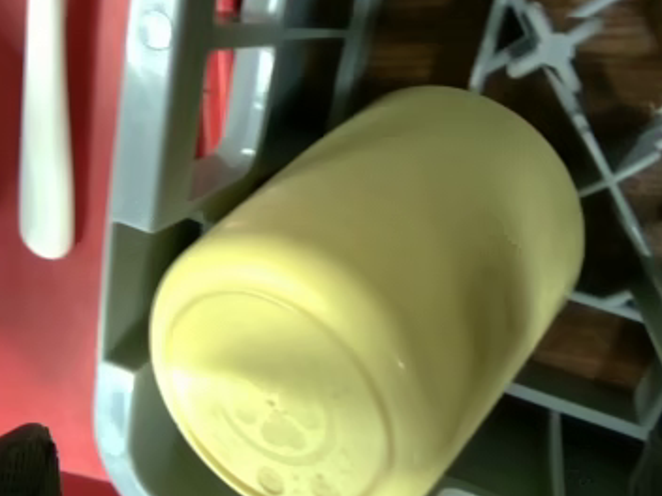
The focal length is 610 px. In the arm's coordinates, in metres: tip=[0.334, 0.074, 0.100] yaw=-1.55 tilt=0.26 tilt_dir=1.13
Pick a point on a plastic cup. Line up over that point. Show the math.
Plastic cup: at (363, 303)
Going straight down, the gripper lands at: (350, 445)
Gap right in the picture ≈ 0.001 m
Gap up in the picture ≈ 0.023 m
Picture right, in the arm's axes = (cos(yaw), sin(yaw)) = (cos(-1.55), sin(-1.55)) = (0.021, -1.000)
Picture up, in the arm's axes = (-sin(yaw), cos(yaw)) = (1.000, 0.021)
Move = gap right * picture right + gap up * picture up = 0.001 * (0.021, -1.000) + 0.023 * (1.000, 0.021) = (0.023, -0.001) m
Goal = tip + move = (0.334, 0.074) + (0.023, -0.001) = (0.357, 0.073) m
Length of the move = sqrt(0.023^2 + (-0.001)^2) = 0.023 m
Lined up before the move (within 0.02 m)? 0.023 >= 0.02, so no
